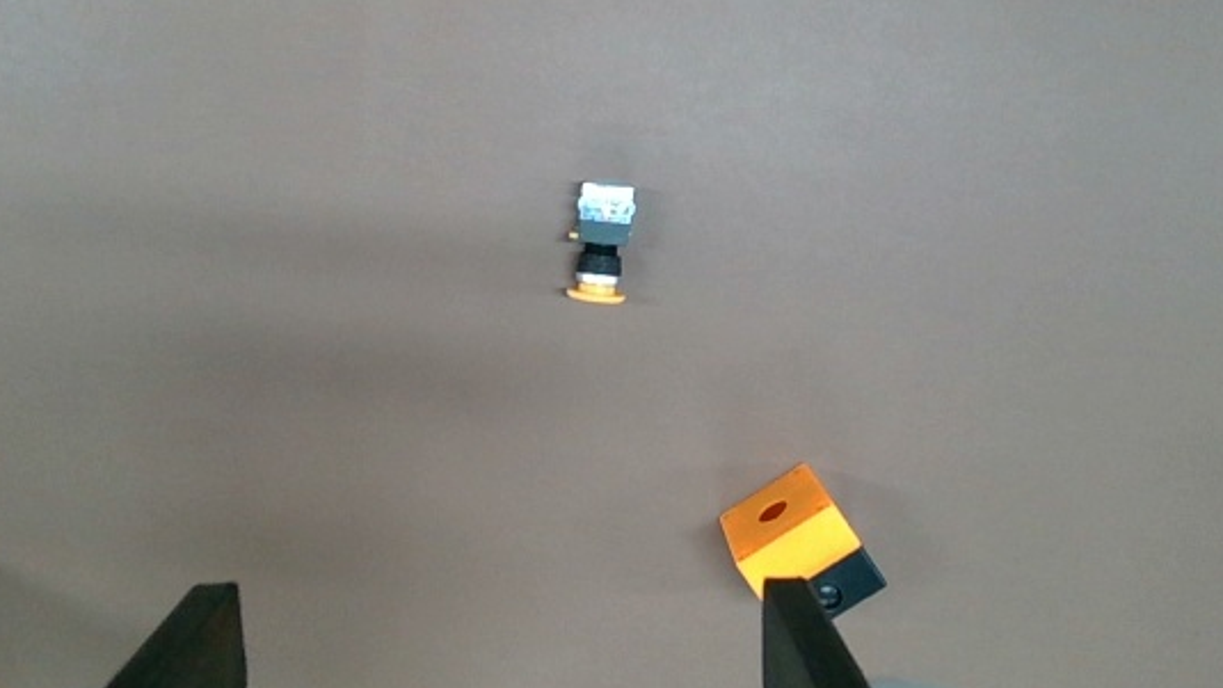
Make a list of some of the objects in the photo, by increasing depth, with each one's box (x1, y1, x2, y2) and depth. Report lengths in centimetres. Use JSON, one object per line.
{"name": "orange and black block", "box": [720, 464, 885, 615], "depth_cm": 54.6}
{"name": "small toy figure", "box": [567, 183, 636, 304], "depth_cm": 56.9}

